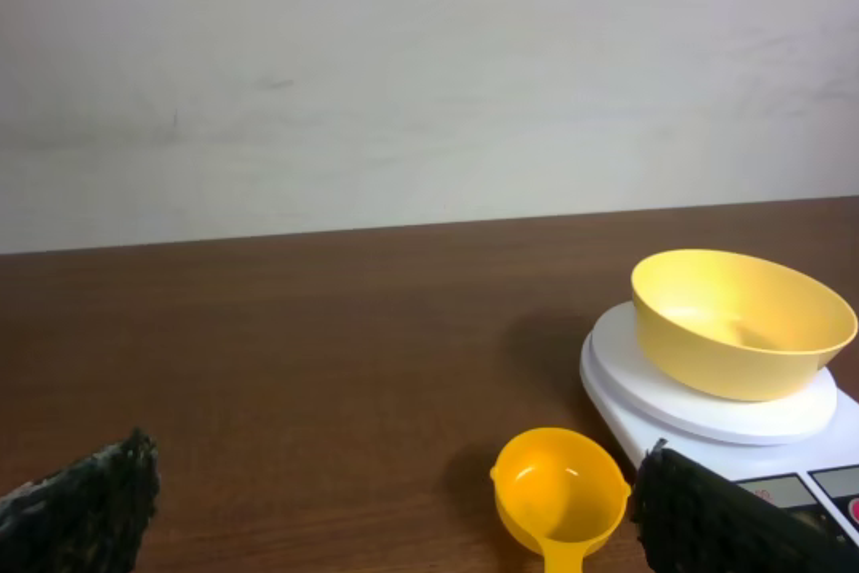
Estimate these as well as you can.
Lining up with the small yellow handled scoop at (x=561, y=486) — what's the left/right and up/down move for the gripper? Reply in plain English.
Shift it 8 centimeters right and 13 centimeters down.
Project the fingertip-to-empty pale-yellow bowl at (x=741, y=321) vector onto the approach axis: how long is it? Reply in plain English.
Approximately 24 centimeters.
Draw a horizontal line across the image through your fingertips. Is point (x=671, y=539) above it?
No.
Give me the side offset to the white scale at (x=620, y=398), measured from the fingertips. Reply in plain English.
13 centimeters right or so.
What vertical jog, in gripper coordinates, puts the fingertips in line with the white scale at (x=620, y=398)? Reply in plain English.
Go 13 centimeters down.
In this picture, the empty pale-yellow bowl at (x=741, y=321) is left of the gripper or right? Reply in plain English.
right
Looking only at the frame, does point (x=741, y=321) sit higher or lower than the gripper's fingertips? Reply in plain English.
In the frame, point (x=741, y=321) appears higher than the gripper's fingertips.
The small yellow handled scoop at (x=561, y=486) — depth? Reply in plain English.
Its depth is about 26 centimeters.
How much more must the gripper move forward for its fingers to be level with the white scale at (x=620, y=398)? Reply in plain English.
19 centimeters or so.
